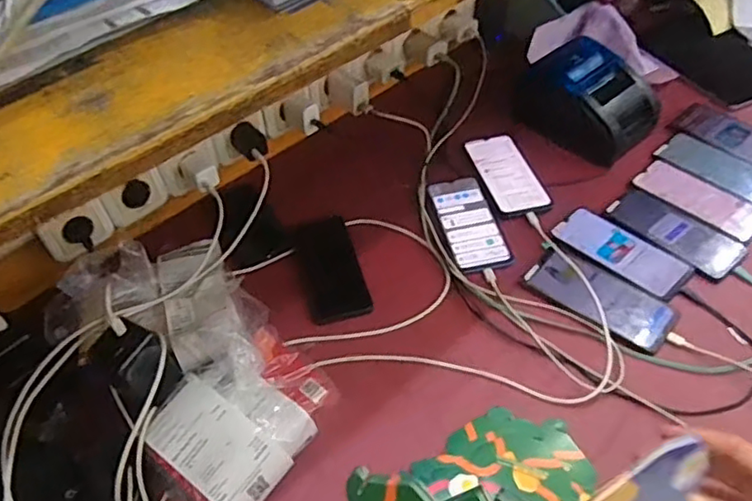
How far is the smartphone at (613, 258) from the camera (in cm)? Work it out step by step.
Edges: (562, 221), (682, 287)
True size across the line of sight ~ 17.6 cm
Size in the image = sqrt((682 - 562)**2 + (287 - 221)**2) = 137 px
Focal length ~ 610 px
Depth = focal length * true size / size in the image = 610 * 17.6 / 137 = 78.4 cm
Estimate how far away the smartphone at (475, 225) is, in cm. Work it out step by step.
Edges: (448, 181), (486, 269)
True size across the line of sight ~ 13.1 cm
Size in the image = sqrt((486 - 448)**2 + (269 - 181)**2) = 96 px
Depth = focal length * true size / size in the image = 610 * 13.1 / 96 = 83.2 cm
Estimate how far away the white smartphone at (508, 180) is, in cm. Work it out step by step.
Edges: (484, 138), (529, 213)
True size across the line of sight ~ 12.6 cm
Size in the image = sqrt((529 - 484)**2 + (213 - 138)**2) = 87 px
Depth = focal length * true size / size in the image = 610 * 12.6 / 87 = 88.3 cm
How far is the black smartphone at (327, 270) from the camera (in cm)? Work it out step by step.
Edges: (317, 218), (345, 319)
True size across the line of sight ~ 13.8 cm
Size in the image = sqrt((345 - 317)**2 + (319 - 218)**2) = 105 px
Depth = focal length * true size / size in the image = 610 * 13.8 / 105 = 80.2 cm
